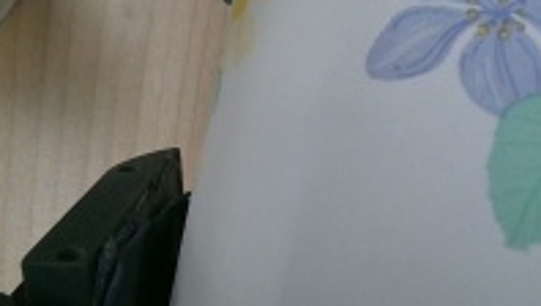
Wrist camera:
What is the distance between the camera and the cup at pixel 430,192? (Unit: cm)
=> 4.9
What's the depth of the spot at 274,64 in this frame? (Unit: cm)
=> 5.9
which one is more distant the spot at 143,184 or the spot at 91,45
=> spot at 91,45
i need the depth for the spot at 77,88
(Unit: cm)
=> 17.8
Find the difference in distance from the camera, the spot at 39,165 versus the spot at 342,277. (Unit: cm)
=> 12.6
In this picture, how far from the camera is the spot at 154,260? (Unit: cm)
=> 7.7
